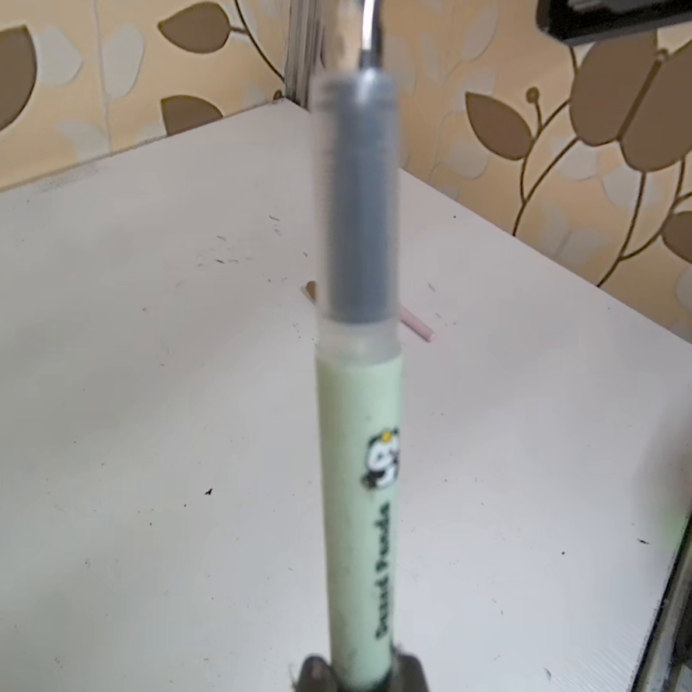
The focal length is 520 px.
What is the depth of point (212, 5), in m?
0.64
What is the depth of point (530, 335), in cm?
54.7
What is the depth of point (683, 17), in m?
0.14
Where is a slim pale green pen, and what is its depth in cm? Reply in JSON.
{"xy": [356, 110], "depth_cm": 5.4}
